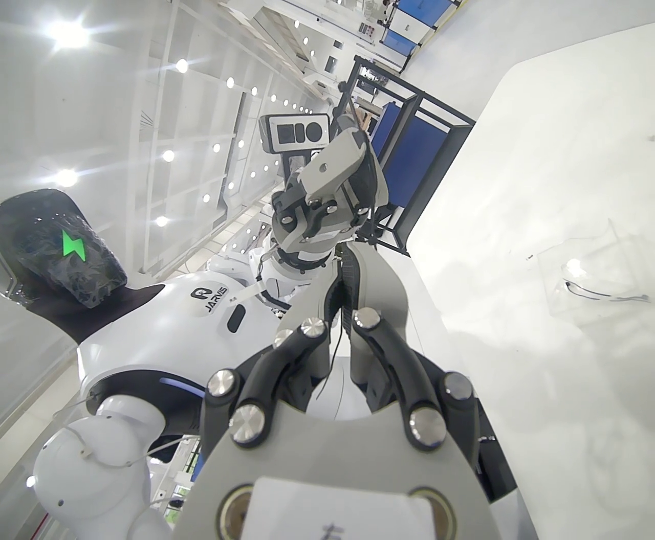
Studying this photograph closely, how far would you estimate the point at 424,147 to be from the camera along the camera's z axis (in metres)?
1.70

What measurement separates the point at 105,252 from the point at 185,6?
19.582 feet

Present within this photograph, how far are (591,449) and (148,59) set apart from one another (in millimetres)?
6095

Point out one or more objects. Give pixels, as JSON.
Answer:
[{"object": "thin black strand", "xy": [337, 343]}]

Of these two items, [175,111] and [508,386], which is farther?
[175,111]

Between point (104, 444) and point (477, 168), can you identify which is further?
point (477, 168)

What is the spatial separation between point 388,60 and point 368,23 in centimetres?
87.1

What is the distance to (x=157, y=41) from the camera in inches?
145.86

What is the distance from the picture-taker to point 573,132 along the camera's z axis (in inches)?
15.43

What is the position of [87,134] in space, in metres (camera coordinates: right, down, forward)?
(-3.967, -1.947, 3.373)

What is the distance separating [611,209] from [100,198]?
237.19 inches

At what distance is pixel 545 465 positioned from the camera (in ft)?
0.84

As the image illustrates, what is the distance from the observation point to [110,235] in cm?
443.7

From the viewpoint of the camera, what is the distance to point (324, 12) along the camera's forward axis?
5006mm

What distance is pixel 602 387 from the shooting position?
0.24 m

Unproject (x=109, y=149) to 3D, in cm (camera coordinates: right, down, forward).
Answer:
(-396.3, -188.1, 379.2)

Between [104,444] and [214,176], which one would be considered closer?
[104,444]

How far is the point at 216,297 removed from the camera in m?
0.44
